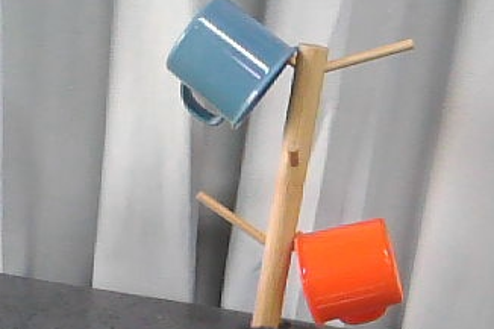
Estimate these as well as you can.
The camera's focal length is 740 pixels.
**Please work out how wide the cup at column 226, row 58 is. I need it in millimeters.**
68

